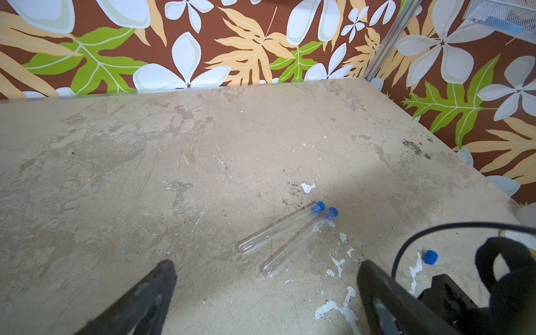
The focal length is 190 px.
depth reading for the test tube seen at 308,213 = 0.323 m
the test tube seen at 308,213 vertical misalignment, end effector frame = 0.127 m down
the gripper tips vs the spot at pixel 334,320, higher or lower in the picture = higher
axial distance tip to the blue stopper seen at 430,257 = 0.154 m
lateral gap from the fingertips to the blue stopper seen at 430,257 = 0.276 m to the right
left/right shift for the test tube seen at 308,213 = 0.071 m to the right
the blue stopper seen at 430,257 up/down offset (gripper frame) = 0.184 m down
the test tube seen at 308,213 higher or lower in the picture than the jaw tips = higher
